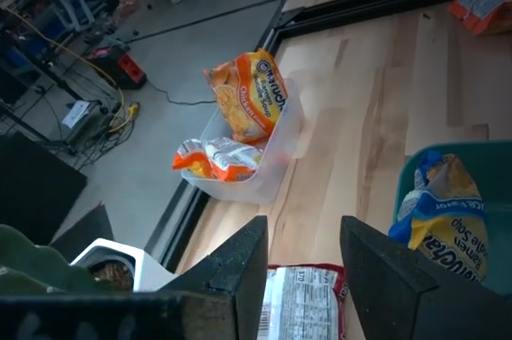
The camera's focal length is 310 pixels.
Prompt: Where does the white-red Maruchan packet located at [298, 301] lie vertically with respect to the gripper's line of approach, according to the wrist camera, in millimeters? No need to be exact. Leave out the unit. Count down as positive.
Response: +154

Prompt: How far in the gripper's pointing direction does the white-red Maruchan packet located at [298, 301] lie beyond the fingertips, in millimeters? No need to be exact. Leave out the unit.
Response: 135

